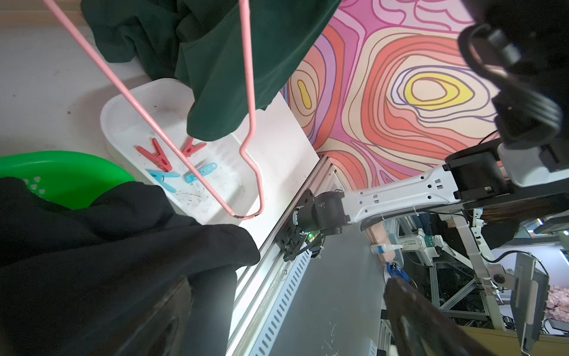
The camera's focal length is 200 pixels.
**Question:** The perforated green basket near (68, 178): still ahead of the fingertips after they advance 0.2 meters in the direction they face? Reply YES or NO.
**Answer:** NO

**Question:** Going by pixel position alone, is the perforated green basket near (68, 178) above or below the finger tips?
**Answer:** above

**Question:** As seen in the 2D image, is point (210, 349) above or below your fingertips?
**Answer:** below

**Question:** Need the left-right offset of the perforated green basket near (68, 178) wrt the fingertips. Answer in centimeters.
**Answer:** left: 21.8

